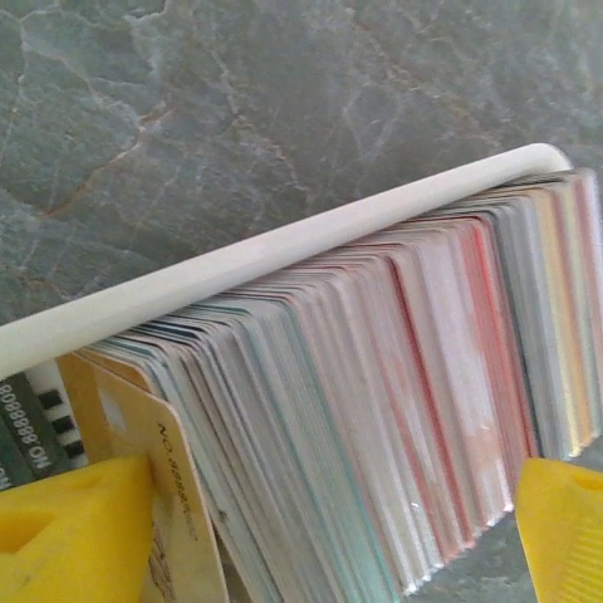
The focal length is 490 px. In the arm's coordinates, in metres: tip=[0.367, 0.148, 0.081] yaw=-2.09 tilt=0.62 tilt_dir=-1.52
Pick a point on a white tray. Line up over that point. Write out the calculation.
White tray: at (246, 269)
Going straight down, the gripper lands at: (339, 482)
Error right in the image ≈ -0.012 m
Error up in the image ≈ 0.039 m
Image right, in the arm's axes = (cos(yaw), sin(yaw)) = (cos(-2.09), sin(-2.09)) = (-0.496, -0.868)
Image up, in the arm's axes = (-sin(yaw), cos(yaw)) = (0.868, -0.496)
Move = error right × image right + error up × image up = -0.012 × (-0.496, -0.868) + 0.039 × (0.868, -0.496) = (0.040, -0.009) m
Goal = tip + move = (0.367, 0.148) + (0.040, -0.009) = (0.407, 0.139) m
Distance to move = √(0.040² + (-0.009)²) = 0.041 m
Lined up before moving (within 0.02 m)? 0.041 ≥ 0.02, so no
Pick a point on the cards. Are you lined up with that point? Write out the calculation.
Cards: at (434, 378)
Going straight down, the gripper lands at: (339, 482)
Error right in the image ≈ 0.021 m
Error up in the image ≈ 0.017 m
Image right, in the arm's axes = (cos(yaw), sin(yaw)) = (cos(-2.09), sin(-2.09)) = (-0.496, -0.868)
Image up, in the arm's axes = (-sin(yaw), cos(yaw)) = (0.868, -0.496)
Move = error right × image right + error up × image up = 0.021 × (-0.496, -0.868) + 0.017 × (0.868, -0.496) = (0.004, -0.027) m
Goal = tip + move = (0.367, 0.148) + (0.004, -0.027) = (0.371, 0.121) m
Distance to move = √(0.004² + (-0.027)²) = 0.027 m
Lined up (within 0.02 m)? 0.027 ≥ 0.02, so no
